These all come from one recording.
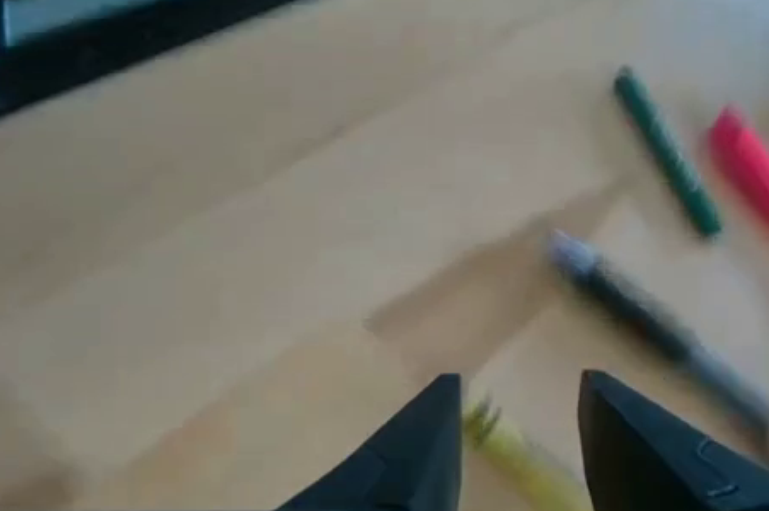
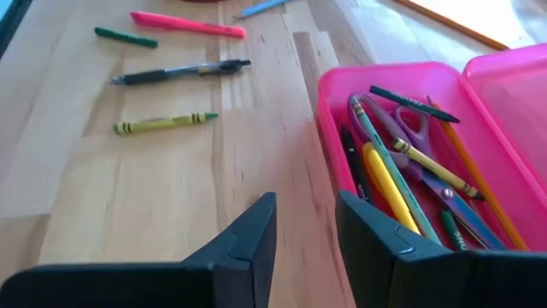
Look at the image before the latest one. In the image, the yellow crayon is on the right.
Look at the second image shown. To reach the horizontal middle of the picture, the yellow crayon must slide right.
